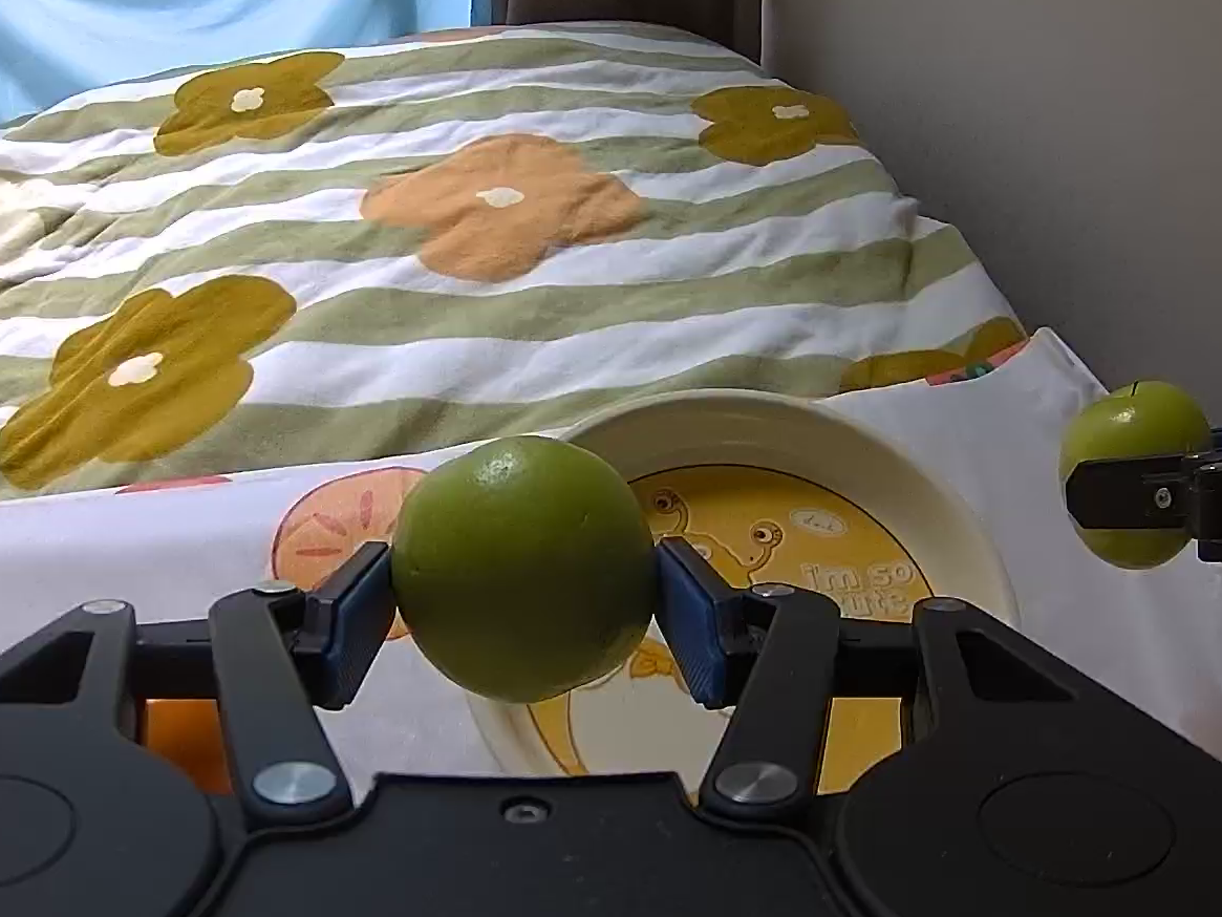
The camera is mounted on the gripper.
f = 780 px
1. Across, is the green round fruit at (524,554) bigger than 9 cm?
no
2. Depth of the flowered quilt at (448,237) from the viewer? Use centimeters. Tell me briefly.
Somewhere near 77.2 cm.
